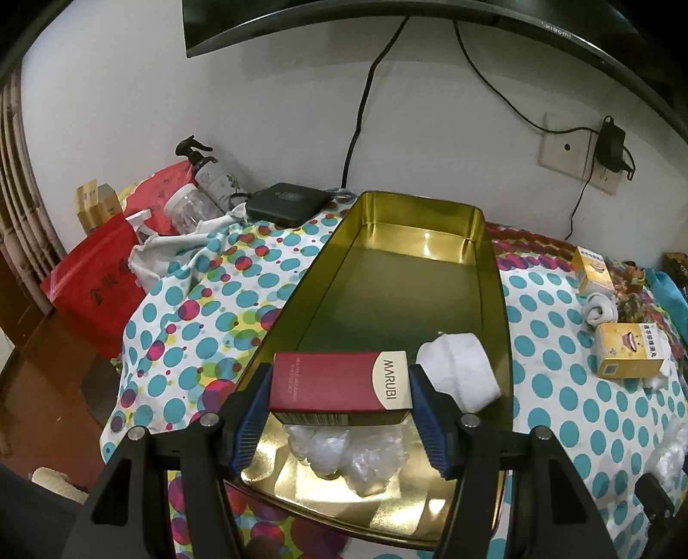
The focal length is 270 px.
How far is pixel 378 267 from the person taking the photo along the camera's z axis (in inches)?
11.18

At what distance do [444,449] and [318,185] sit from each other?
0.440 m

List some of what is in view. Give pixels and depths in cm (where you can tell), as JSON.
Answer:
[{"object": "red bag", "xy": [99, 284]}, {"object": "jar", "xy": [191, 206], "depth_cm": 35.0}, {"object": "dark red MARUBI box", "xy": [340, 382], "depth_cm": 10.8}, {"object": "white rolled cloth", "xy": [458, 374], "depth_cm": 13.9}, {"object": "long gold tin tray", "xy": [387, 275], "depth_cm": 27.4}, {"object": "spray bottle", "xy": [211, 172], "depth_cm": 39.2}]

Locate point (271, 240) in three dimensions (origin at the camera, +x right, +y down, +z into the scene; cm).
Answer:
(-9.1, -7.6, 33.8)

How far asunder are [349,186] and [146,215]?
0.334 metres

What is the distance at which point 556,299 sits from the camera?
23.5cm

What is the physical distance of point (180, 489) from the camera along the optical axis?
0.417ft

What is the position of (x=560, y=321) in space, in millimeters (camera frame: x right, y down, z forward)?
(240, 26, 213)

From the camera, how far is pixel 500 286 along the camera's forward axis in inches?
7.08

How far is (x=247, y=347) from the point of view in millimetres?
223

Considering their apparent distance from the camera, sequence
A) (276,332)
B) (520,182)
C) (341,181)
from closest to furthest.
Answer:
(276,332), (520,182), (341,181)

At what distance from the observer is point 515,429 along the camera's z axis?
5.82 inches

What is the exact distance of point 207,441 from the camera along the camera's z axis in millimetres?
63

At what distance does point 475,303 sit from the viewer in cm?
23.8

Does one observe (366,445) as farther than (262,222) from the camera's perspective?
No

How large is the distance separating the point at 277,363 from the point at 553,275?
35.1 centimetres

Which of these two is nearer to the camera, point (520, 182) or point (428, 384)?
point (428, 384)

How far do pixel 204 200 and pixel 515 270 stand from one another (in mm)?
470
